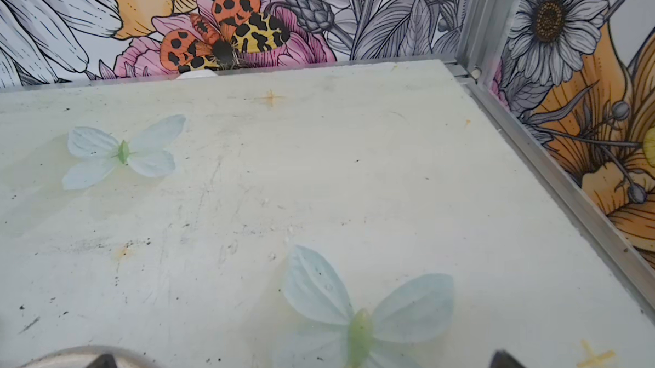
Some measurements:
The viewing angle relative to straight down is 45 degrees.
